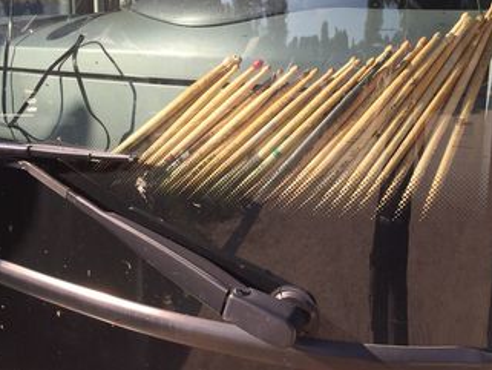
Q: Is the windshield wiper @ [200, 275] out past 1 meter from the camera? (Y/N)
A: Y
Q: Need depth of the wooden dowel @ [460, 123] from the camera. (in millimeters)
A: about 1816 millimeters
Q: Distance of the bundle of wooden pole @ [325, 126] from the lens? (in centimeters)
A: about 189.5 centimeters
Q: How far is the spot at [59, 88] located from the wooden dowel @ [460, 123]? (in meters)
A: about 0.792 meters
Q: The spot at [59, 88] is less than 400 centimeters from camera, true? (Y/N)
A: Y
